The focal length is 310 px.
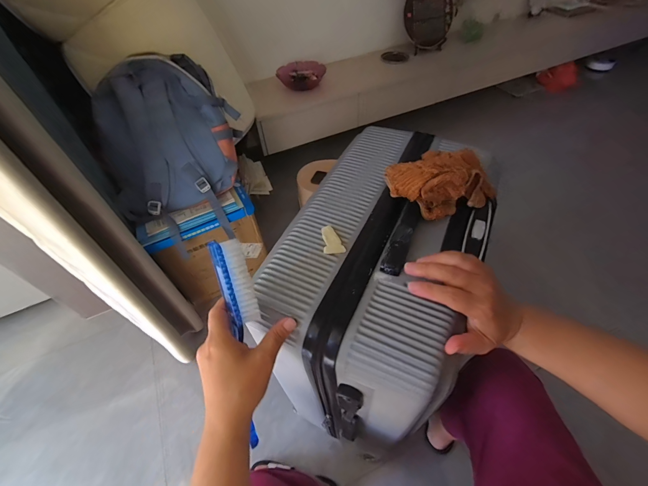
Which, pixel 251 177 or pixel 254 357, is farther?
pixel 251 177

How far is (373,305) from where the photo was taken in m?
0.354

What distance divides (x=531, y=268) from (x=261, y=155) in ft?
4.638

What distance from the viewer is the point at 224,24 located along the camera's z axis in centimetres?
134.2

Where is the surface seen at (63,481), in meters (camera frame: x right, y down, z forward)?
(-0.830, 0.761, 0.977)

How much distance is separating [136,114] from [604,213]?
6.117 ft

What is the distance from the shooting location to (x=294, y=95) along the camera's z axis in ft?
4.737

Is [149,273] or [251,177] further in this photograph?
[251,177]

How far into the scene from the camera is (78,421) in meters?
1.125

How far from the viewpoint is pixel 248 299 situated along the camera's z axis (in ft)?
1.035

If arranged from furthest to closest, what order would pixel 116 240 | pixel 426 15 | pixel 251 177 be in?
pixel 426 15 > pixel 251 177 > pixel 116 240

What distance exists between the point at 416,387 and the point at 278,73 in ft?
4.885

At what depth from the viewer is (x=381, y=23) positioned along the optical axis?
1.453m

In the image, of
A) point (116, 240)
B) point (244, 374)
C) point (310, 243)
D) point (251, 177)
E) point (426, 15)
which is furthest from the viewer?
point (426, 15)

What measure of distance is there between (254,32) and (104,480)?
178.1 cm

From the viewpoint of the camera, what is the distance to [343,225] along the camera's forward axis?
43.8 cm

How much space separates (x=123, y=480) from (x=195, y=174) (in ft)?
3.143

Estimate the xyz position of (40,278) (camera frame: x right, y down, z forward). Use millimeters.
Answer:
(-902, 112, 974)

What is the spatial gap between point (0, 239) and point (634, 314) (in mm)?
2280

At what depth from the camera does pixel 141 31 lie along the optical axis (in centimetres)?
93.0

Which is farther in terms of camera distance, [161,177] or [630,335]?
[630,335]

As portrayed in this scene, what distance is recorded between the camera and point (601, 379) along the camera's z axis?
1.042 feet

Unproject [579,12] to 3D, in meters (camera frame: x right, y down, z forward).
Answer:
(1.251, -1.129, 1.502)
